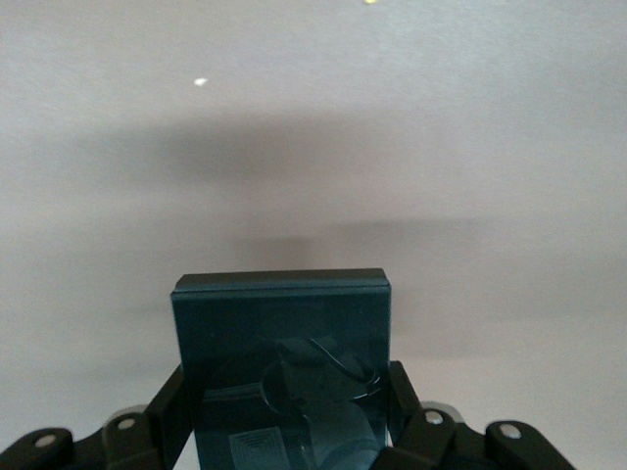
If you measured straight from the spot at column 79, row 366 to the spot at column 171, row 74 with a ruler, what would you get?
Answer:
about 0.187 m
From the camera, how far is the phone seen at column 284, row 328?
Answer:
about 0.123 m
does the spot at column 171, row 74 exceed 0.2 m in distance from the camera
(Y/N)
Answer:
N
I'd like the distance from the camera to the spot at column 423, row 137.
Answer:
about 0.177 m
